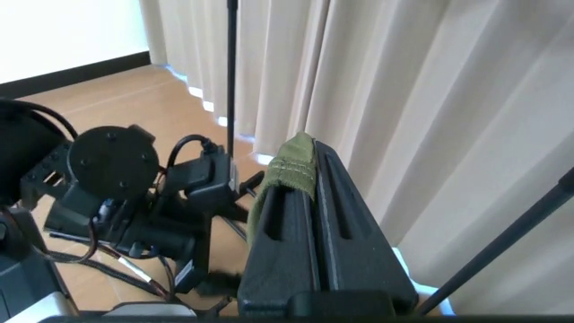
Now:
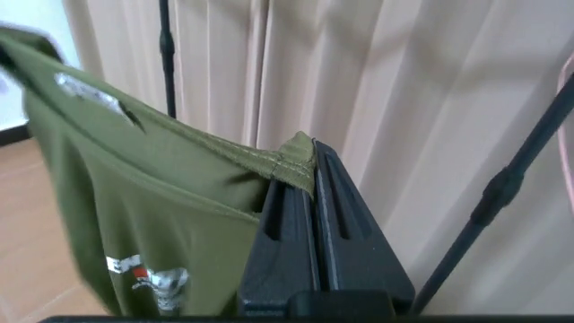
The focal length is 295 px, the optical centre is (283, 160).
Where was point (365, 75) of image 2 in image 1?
[443, 26]
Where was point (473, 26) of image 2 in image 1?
out of view
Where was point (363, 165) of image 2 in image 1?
[426, 127]
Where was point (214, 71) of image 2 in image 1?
[276, 18]
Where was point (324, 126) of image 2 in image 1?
[387, 82]
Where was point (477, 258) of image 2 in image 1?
[541, 236]
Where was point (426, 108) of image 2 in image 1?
[513, 64]
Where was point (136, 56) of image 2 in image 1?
[196, 3]
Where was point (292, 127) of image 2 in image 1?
[352, 83]
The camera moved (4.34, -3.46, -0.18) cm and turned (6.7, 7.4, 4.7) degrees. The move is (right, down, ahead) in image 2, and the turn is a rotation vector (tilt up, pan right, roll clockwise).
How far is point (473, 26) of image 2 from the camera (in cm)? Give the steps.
Match in image 1: out of view, so can't triangulate
Depth ~ 51.9 cm
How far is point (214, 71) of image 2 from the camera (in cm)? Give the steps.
Match in image 1: (276, 18)
Lens distortion: small
With the camera's turn undone = (276, 18) rotated by (-6.7, -7.4, -4.7) degrees = (229, 59)
Parallax in x = 229 - 214 = 15 px
Pixels from centre = 229 - 283 = -54 px
Depth = (focal length * move right - pixels from centre * move ahead) / parallax = (295 * 4.34 - (-54) * (-0.18)) / 15 = (1280.3 - 9.72) / 15 = 1270.58 / 15 = 84.7 cm
